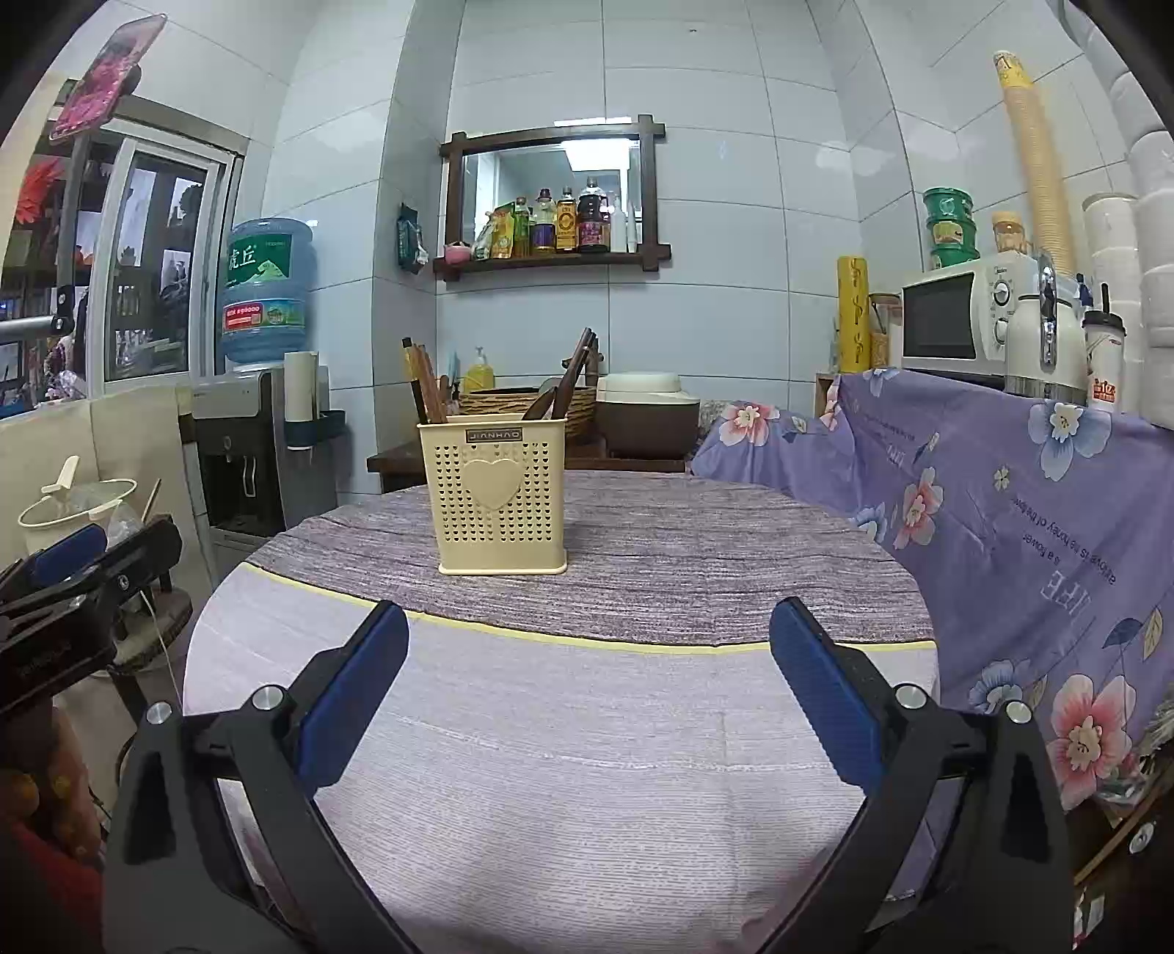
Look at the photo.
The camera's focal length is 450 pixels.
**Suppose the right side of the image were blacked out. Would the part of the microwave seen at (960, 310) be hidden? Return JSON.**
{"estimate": "yes"}

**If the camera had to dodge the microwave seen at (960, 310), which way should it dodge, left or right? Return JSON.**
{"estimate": "left"}

